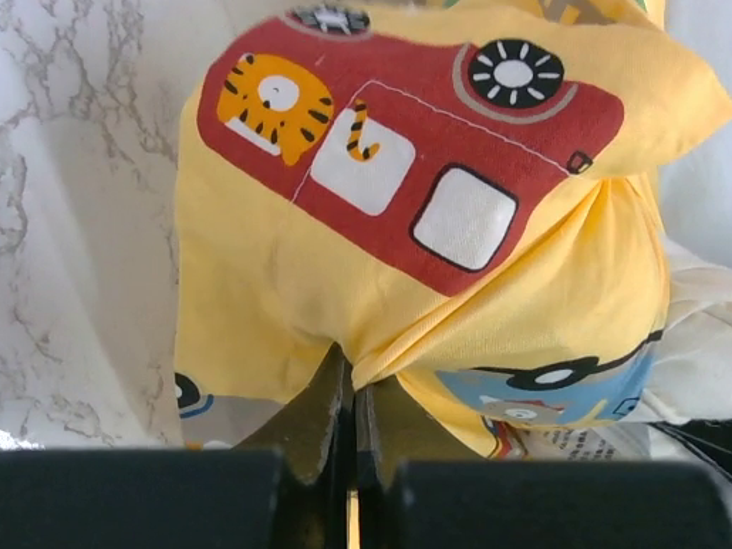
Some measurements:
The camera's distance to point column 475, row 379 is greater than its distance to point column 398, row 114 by 2.3 cm.
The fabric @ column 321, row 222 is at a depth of 12.9 cm.
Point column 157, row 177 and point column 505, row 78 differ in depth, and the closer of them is point column 505, row 78.
